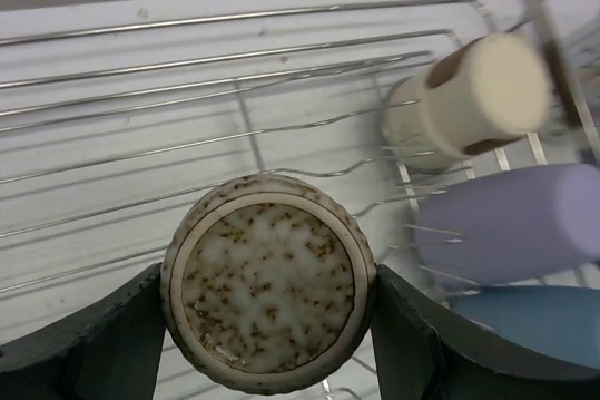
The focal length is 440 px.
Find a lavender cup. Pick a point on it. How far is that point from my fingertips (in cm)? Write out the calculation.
Where the fingertips would meet: pixel (267, 297), depth ≈ 14.8 cm
Lavender cup: pixel (528, 222), depth ≈ 23.6 cm
Ahead = object depth - fingertip depth = 23.6 - 14.8 = 8.8 cm
Right of the fingertips ≈ 13.7 cm
Down from the fingertips ≈ -2.6 cm
Straight-line distance = √(ahead² + right² + down²) = √(8.8² + 13.7² + (-2.6)²) = 16.5 cm
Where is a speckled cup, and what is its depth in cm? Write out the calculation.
Position in the image: (268, 272)
Edge pixels: (255, 392), (278, 176)
Size in the image = √((278 - 255)² + (392 - 176)²) = 217 px
True size ≈ 6.4 cm
Distance from the camera = focal length · true size / size in the image = 440 · 6.4 / 217 = 13.0 cm
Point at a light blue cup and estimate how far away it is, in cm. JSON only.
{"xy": [582, 327], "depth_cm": 22.7}
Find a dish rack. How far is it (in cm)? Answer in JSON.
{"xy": [80, 132], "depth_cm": 28.7}
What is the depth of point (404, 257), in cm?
34.2
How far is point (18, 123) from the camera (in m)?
0.277
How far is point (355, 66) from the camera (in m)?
0.357
